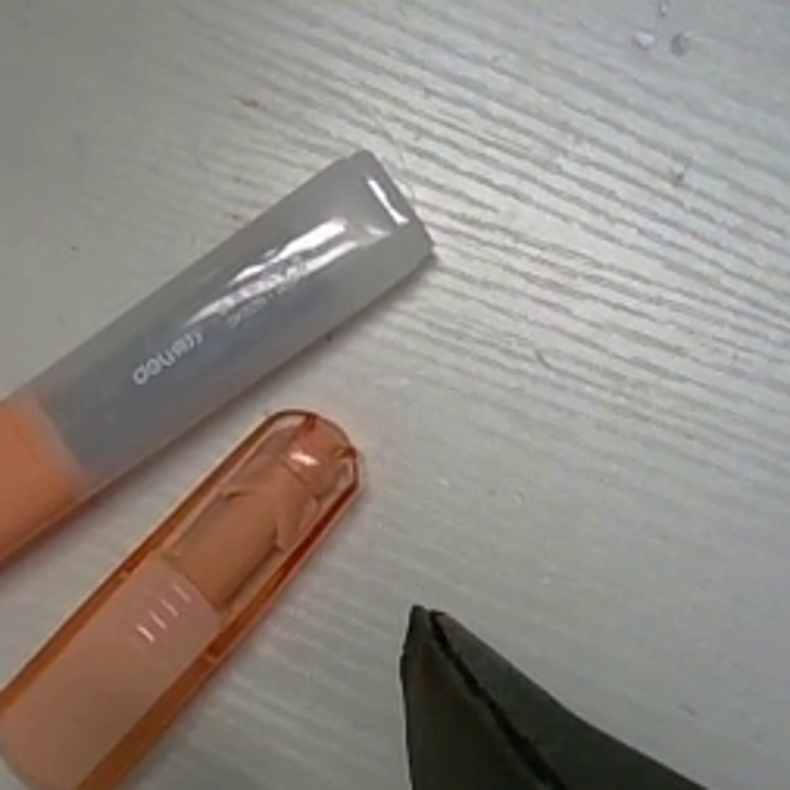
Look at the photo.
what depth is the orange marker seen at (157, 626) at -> ~21.5 centimeters
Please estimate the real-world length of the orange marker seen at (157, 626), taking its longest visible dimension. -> ~8.5 centimeters
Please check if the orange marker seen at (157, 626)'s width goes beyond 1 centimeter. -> yep
